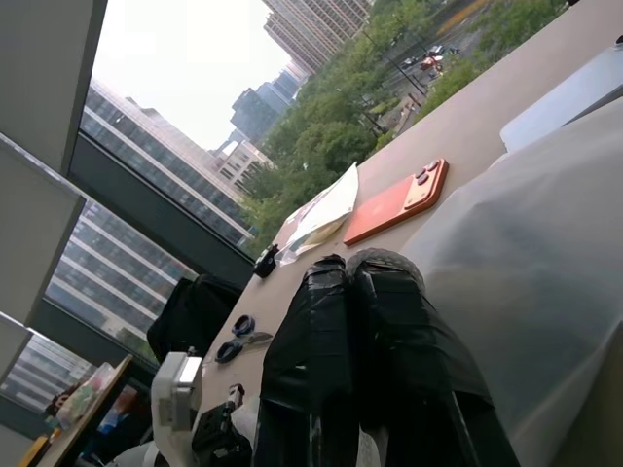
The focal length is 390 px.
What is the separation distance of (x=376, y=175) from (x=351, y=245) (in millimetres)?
195

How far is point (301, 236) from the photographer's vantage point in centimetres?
70.8

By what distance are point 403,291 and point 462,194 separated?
0.20 metres

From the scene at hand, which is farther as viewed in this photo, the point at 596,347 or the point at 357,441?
the point at 596,347

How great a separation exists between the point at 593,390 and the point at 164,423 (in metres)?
0.23

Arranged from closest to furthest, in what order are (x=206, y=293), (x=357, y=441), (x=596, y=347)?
(x=357, y=441)
(x=596, y=347)
(x=206, y=293)

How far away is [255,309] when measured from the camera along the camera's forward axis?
74.7 cm

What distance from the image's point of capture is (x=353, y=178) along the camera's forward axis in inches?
28.47

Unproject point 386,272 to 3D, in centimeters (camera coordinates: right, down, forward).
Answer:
(1.7, 0.7, 8.0)

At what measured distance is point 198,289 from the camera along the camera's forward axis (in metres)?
0.93

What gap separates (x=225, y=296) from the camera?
950 millimetres

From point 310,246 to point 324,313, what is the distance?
0.64 metres

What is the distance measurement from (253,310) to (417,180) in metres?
0.42

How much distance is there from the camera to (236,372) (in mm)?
595

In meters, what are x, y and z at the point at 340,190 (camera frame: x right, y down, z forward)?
(0.065, -0.092, 0.730)

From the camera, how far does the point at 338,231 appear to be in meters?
0.64

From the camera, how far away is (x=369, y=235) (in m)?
0.52

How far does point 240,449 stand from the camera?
0.29 meters

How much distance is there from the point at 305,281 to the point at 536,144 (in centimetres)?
20.9

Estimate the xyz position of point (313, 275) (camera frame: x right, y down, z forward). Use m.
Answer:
(0.002, 0.008, 0.083)

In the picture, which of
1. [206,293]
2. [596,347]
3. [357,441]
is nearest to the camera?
[357,441]

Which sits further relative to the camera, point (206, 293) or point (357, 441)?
point (206, 293)
